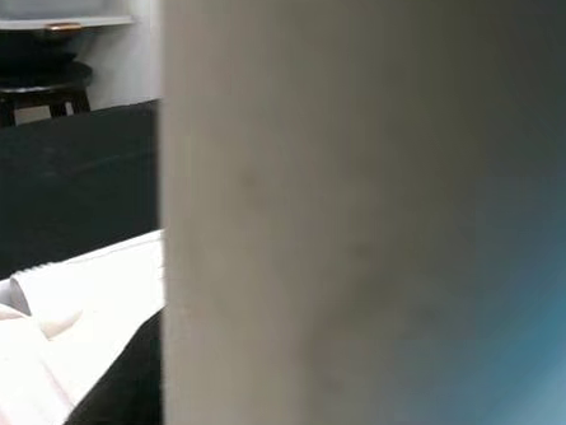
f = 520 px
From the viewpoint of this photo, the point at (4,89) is 813 mm away.
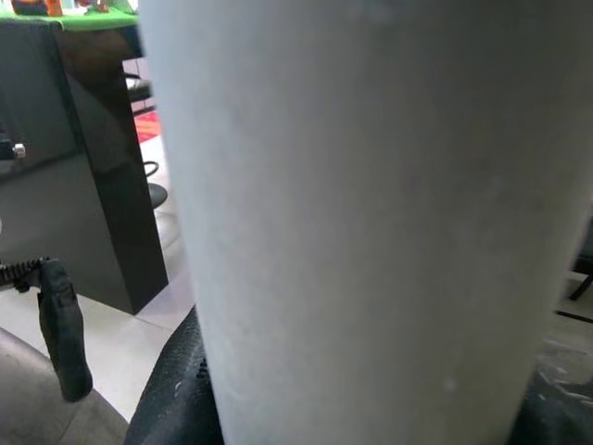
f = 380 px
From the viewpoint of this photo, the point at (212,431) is 60 mm away.
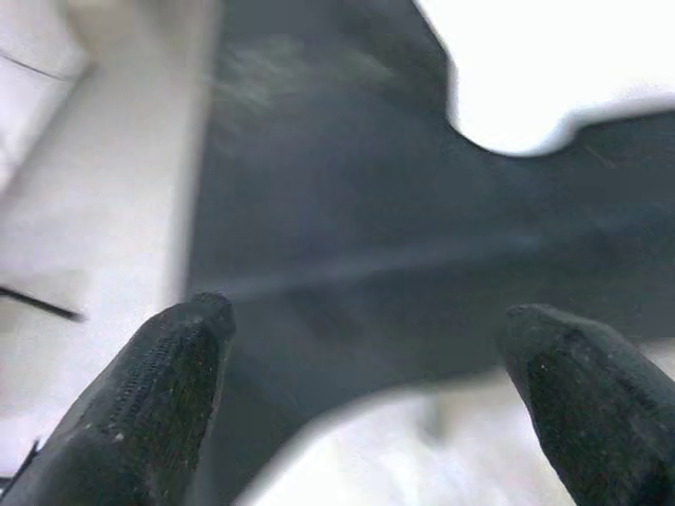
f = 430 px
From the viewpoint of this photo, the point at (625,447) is 63 mm away.
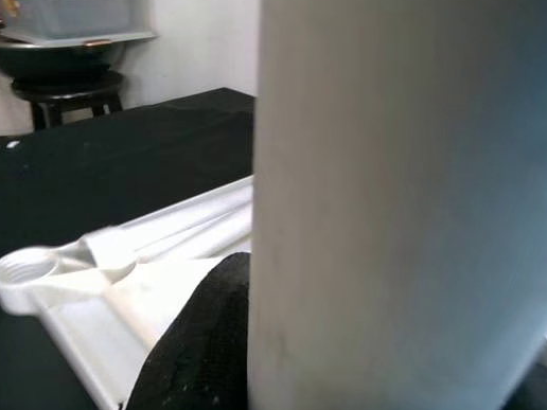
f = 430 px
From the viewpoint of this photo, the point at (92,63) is 868 mm away.
